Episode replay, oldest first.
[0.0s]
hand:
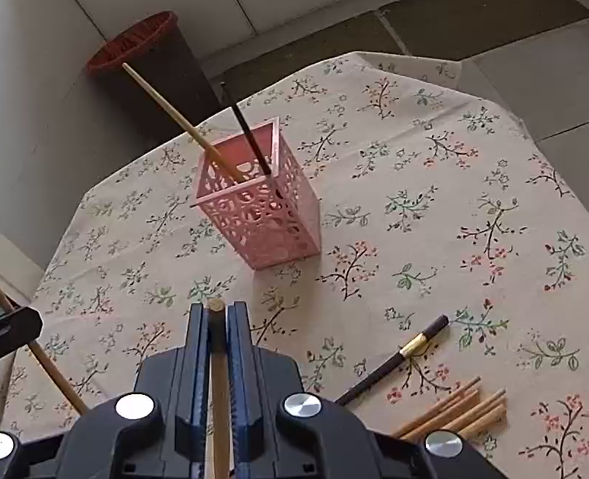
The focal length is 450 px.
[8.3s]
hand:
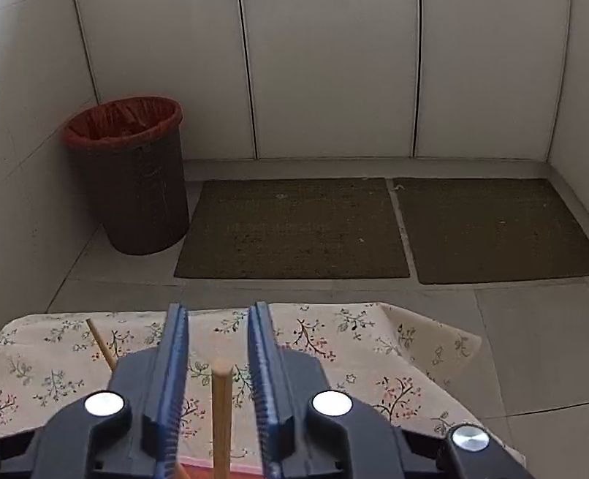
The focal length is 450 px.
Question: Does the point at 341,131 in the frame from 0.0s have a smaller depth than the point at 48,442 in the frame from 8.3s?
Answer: No

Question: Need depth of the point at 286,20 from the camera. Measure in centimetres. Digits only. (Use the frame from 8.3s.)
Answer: 91.7

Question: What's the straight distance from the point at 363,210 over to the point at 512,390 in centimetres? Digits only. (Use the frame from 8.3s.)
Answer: 57.0

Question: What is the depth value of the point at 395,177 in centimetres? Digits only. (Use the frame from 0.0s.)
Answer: 41.9

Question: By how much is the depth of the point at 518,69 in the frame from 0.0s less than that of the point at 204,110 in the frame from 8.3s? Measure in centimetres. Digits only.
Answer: 24.4

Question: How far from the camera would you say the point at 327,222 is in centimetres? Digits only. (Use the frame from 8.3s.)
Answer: 106.9

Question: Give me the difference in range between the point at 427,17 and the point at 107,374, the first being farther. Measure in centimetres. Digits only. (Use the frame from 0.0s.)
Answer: 66.3

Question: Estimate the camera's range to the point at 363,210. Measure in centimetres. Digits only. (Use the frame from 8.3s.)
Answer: 110.1

